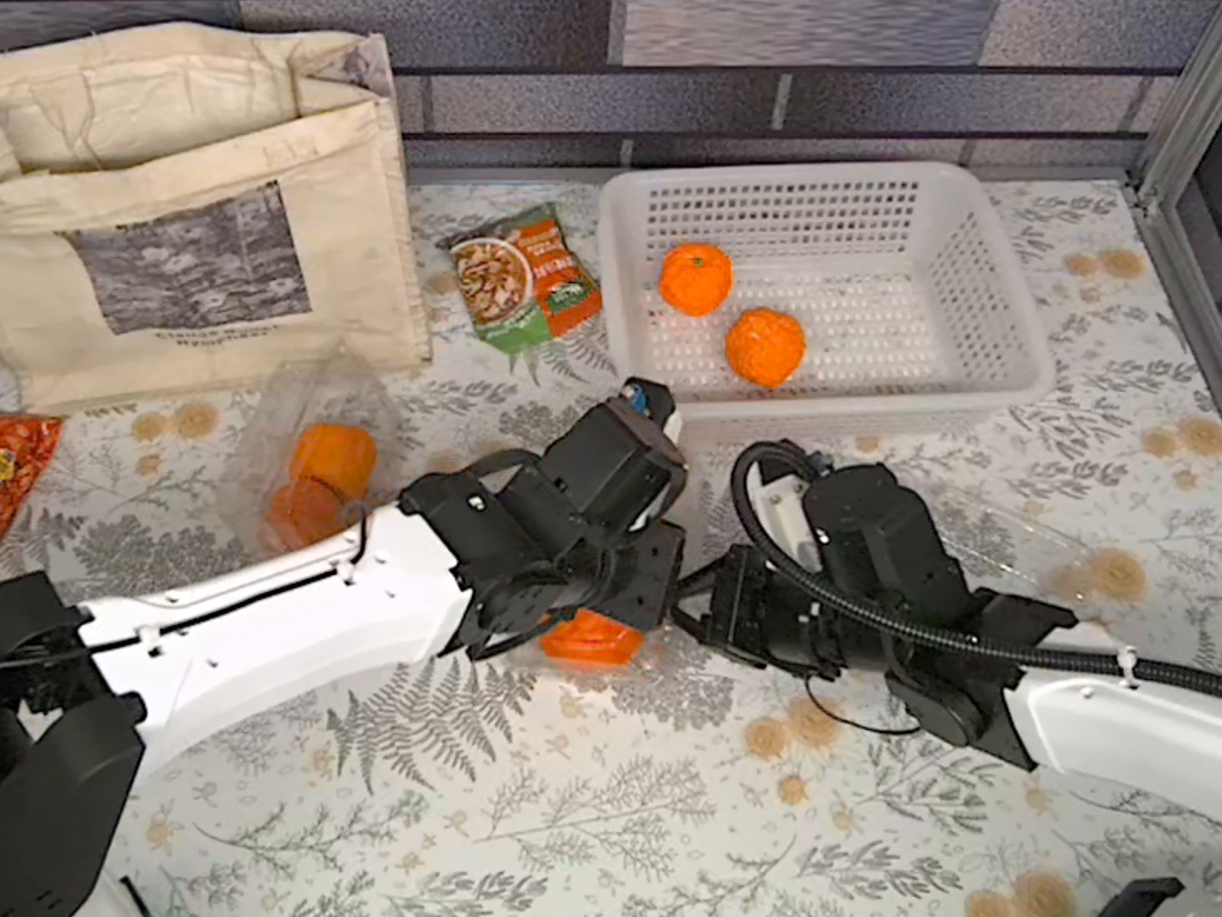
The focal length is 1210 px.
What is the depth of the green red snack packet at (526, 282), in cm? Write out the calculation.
Actual size ≈ 12.6 cm
Opposite edges: (497, 224), (554, 339)
Apparent size = √((554 - 497)² + (339 - 224)²) = 128 px
Distance = focal length × actual size / apparent size = 1210 × 12.6 / 128 = 119.1 cm
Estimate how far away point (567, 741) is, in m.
0.88
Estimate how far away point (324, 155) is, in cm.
89.1
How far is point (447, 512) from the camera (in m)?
0.62
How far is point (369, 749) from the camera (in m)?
0.88
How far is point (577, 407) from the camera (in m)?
1.06
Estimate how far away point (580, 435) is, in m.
0.65
